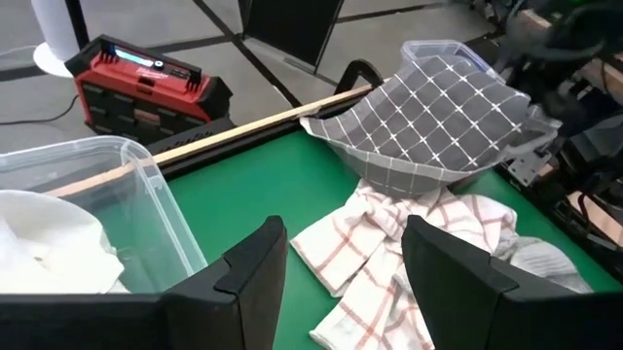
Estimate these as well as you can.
fingertip move to the white towels at 49,247 (L/R, U/D, F/B): 21 centimetres left; 7 centimetres down; 10 centimetres forward
